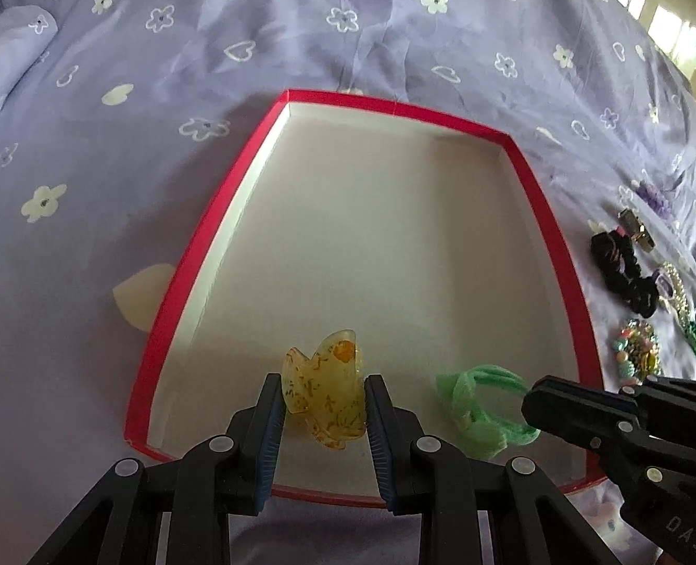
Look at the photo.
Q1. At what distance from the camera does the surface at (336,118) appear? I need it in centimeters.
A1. 25.6 cm

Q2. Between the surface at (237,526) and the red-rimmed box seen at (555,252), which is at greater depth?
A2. The red-rimmed box seen at (555,252)

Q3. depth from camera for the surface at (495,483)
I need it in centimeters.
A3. 6.4 cm

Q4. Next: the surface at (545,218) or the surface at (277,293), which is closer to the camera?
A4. The surface at (277,293)

